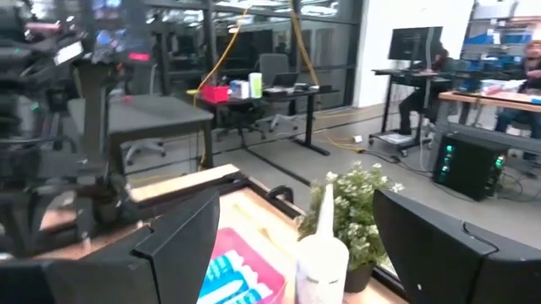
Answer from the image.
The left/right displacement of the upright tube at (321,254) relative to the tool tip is 33 mm to the right.
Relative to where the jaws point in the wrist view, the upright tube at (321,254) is 125 mm down.
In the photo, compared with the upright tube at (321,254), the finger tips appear higher.
